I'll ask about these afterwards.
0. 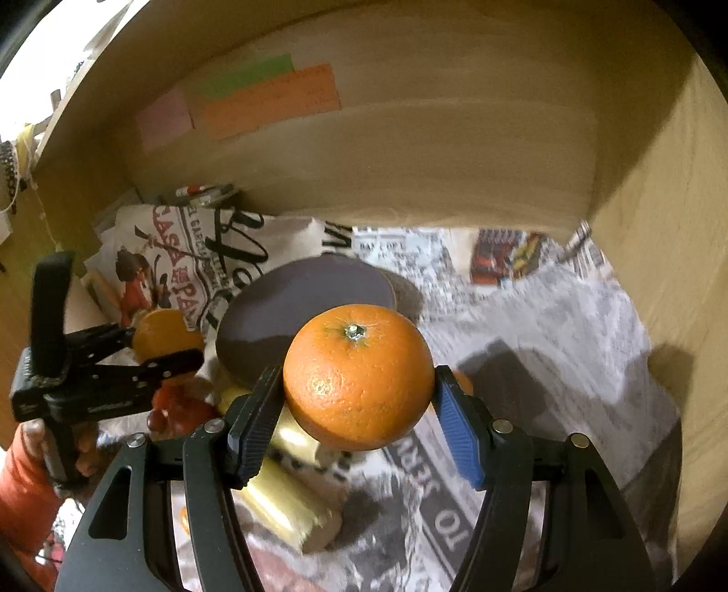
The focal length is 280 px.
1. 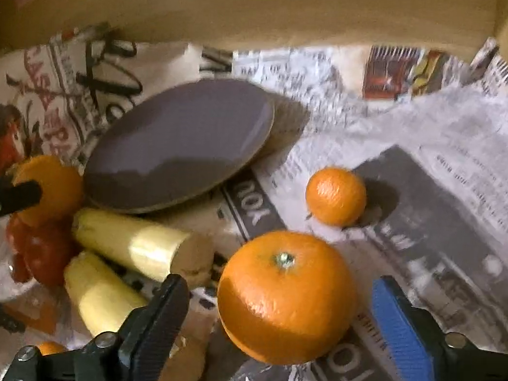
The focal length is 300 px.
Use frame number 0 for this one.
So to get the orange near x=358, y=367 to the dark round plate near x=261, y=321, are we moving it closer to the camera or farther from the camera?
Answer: Farther
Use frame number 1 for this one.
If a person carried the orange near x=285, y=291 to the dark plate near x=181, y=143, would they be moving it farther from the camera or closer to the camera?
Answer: Farther
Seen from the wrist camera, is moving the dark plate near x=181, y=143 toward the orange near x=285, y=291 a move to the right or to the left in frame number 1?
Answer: Right
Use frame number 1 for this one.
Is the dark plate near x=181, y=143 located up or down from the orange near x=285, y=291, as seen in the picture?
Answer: Up
